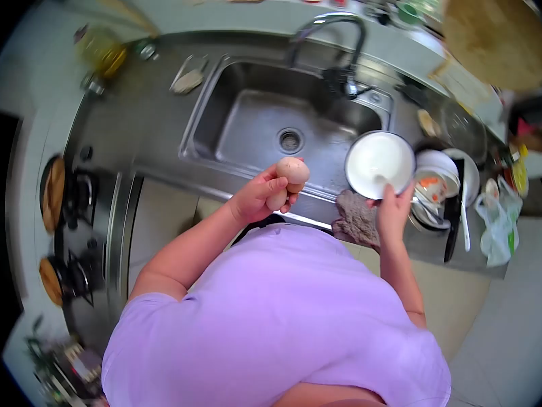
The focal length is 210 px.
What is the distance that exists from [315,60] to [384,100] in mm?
262

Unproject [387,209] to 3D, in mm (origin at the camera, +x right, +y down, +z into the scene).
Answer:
(202, 11, 324)

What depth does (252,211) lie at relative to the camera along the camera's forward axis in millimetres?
344

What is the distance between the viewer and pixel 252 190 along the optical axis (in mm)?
331

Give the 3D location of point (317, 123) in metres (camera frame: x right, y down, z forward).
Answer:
(0.180, -0.317, 0.767)

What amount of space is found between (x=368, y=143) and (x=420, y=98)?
16.87 inches

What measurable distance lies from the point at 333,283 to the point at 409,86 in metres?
0.695

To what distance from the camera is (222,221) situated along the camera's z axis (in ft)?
1.123

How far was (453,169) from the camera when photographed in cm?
36.9

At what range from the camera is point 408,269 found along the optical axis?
1.042 feet

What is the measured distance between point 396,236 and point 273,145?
23.71 inches

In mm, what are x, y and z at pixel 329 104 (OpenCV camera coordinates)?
(217, -373, 704)

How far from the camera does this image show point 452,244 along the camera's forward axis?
399 millimetres

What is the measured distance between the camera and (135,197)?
0.664 m

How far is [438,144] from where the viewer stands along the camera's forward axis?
0.436 metres

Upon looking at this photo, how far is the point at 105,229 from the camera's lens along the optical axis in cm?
63.0

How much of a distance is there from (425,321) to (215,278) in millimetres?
413
